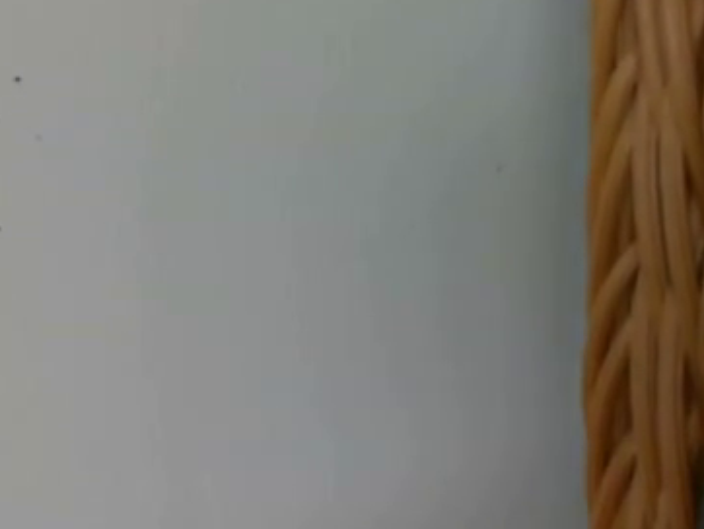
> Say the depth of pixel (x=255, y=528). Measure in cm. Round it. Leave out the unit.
21
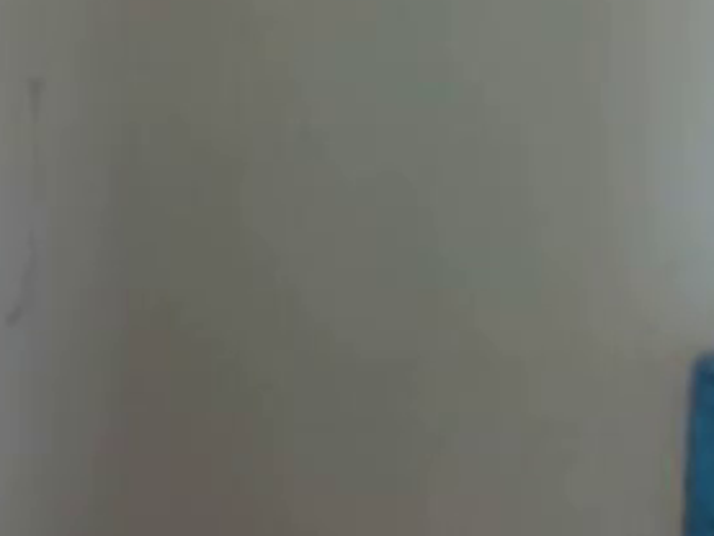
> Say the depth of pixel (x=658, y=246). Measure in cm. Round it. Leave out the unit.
15
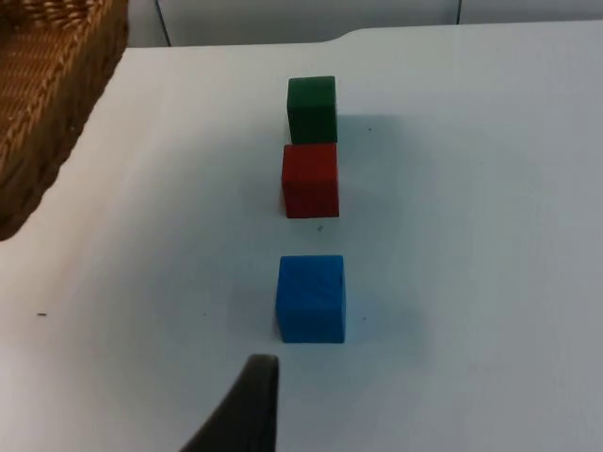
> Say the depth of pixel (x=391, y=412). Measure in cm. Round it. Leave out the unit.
41
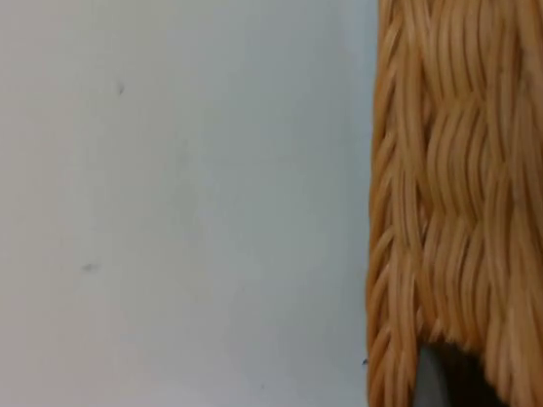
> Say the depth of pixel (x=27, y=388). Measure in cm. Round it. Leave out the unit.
21
